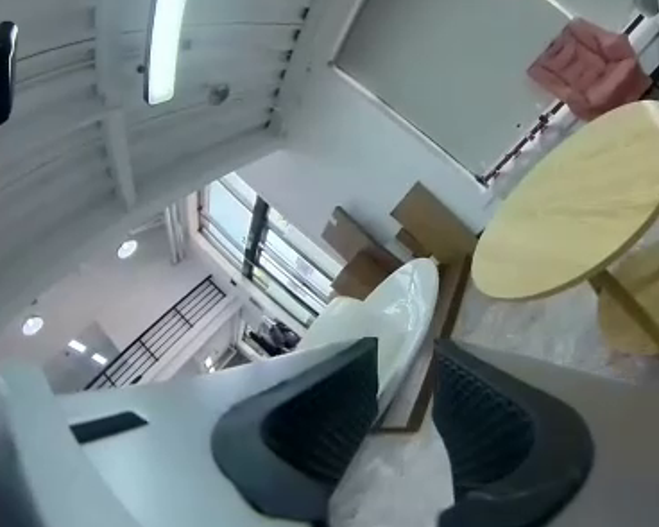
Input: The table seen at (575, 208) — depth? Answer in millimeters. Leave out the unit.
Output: 343
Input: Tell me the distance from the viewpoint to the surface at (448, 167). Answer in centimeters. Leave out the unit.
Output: 229.4
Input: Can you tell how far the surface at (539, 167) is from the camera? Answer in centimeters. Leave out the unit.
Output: 59.4
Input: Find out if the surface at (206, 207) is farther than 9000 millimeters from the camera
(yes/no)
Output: no
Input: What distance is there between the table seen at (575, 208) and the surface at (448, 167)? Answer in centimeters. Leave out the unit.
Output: 222.7
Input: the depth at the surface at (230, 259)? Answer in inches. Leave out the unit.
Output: 306.0
